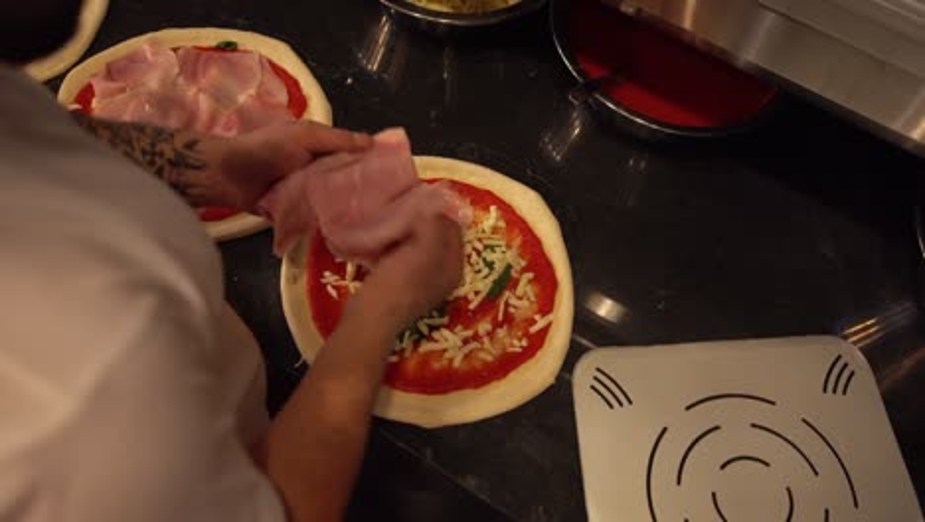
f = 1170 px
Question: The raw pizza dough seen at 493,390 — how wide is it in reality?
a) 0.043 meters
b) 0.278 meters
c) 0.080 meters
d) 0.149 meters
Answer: b) 0.278 meters

